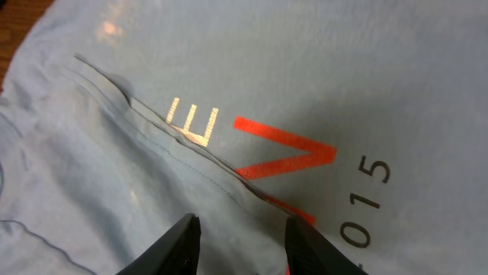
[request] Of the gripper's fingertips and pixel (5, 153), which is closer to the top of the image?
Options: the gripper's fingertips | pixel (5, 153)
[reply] pixel (5, 153)
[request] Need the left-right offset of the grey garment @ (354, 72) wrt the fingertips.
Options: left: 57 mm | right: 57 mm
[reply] right: 57 mm
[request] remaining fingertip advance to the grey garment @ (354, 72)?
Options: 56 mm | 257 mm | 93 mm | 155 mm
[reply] 56 mm
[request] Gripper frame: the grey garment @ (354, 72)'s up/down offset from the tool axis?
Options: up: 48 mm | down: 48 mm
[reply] up: 48 mm
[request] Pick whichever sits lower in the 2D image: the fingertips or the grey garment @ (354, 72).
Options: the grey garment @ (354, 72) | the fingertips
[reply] the fingertips
